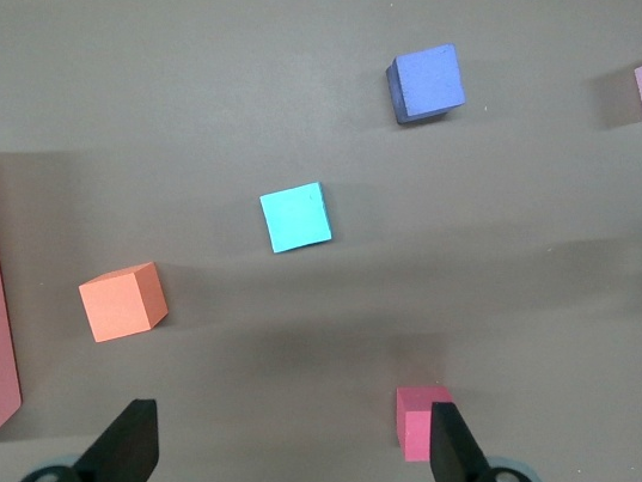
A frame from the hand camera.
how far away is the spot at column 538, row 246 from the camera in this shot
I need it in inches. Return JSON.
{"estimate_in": 21.0}

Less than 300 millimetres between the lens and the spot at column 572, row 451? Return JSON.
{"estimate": false}

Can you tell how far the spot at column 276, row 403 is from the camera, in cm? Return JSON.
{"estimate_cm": 56.0}

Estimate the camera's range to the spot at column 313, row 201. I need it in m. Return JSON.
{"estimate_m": 0.465}

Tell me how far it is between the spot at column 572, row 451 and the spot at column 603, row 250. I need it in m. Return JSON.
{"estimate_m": 0.255}

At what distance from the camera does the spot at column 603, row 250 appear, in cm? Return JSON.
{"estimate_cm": 53.5}

